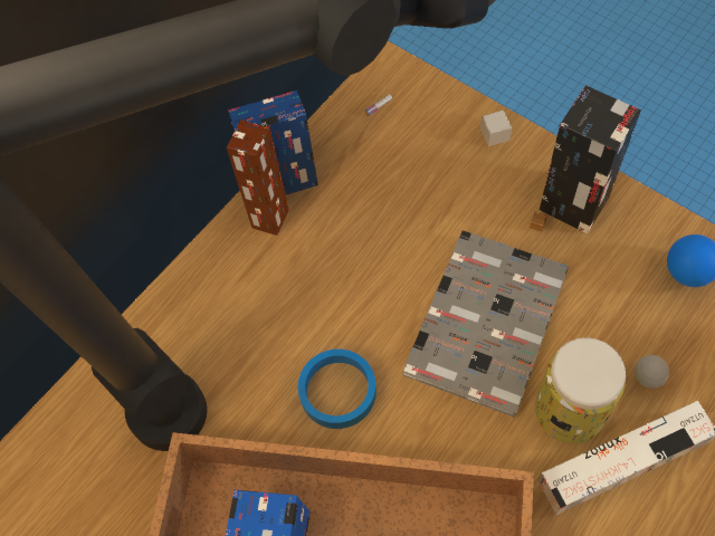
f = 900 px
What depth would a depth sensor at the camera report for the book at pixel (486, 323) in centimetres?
roughly 112.0 cm
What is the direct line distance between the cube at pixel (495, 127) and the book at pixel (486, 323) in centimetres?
roughly 28.5 cm
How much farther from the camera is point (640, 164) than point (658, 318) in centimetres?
roughly 105.6 cm
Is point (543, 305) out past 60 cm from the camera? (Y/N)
Y
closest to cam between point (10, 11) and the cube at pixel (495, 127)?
point (10, 11)
